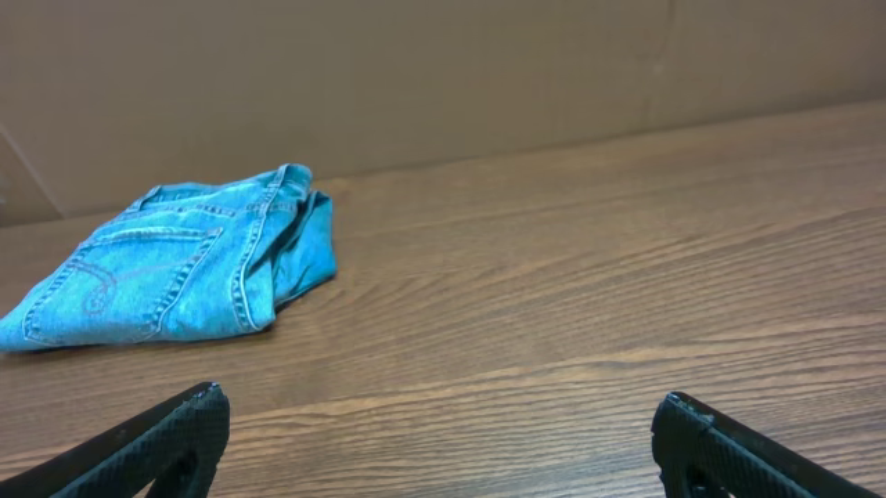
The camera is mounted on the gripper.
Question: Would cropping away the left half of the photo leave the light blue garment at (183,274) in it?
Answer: no

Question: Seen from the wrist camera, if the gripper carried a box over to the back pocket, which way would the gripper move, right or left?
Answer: left

